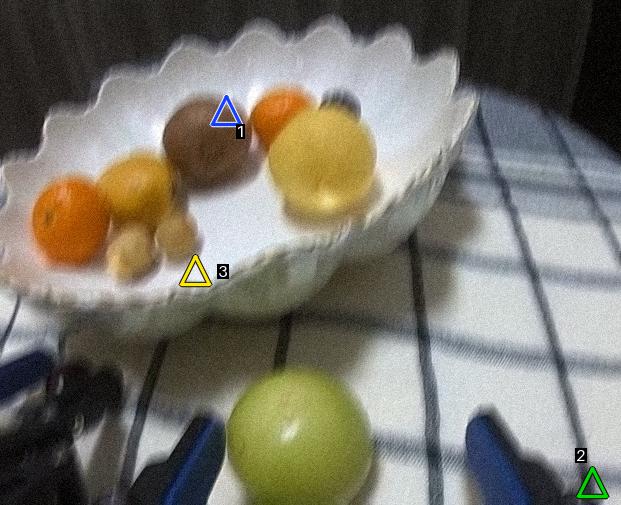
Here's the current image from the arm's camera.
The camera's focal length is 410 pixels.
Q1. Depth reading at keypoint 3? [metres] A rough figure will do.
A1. Maybe 0.20 meters.

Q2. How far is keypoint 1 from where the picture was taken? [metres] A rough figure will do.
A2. Roughly 0.23 meters.

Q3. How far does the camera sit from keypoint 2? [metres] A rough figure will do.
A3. I'd say 0.11 meters.

